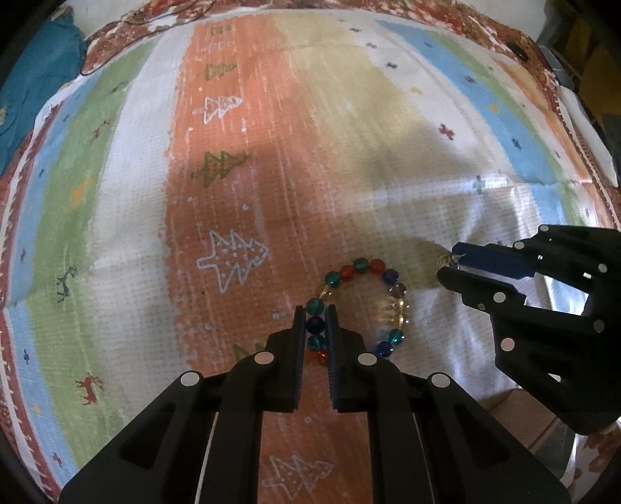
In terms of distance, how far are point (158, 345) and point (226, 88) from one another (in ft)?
0.694

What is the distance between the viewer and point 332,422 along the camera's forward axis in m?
0.109

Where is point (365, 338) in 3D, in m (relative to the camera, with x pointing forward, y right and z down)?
(0.126, 0.029, 0.047)

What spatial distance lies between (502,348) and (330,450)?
10.6cm

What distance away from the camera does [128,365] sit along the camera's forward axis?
4.00 inches

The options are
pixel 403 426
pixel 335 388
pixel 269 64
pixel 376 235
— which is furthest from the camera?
pixel 269 64

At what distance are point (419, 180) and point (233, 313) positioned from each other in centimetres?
14.9

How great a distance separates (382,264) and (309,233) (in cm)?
4.7

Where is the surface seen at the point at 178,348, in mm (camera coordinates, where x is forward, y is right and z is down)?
(111, -76, 52)

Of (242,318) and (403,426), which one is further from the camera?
(242,318)

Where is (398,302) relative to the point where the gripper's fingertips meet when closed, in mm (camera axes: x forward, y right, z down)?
(2, 50, -7)

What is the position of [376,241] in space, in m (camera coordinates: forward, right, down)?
(0.140, 0.037, -0.009)

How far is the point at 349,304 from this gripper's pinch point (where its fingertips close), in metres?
0.021

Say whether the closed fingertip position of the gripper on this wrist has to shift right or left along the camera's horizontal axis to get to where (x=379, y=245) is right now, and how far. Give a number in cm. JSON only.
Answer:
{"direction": "right", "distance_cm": 3.9}

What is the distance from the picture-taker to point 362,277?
136 millimetres

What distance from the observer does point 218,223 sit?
0.439ft

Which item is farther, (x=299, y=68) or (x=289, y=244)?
(x=299, y=68)

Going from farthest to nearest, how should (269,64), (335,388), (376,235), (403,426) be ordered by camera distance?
(269,64) → (376,235) → (335,388) → (403,426)

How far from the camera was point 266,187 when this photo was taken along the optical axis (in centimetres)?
14.2

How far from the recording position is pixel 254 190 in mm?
141

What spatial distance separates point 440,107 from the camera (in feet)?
0.598

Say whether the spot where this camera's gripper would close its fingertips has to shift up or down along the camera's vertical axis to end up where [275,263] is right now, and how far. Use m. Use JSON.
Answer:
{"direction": "up", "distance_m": 0.030}

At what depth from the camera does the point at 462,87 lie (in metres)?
0.210

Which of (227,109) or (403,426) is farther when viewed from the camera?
(227,109)

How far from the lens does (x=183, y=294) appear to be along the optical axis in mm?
120

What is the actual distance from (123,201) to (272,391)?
0.531ft

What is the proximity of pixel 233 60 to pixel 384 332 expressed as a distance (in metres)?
0.289
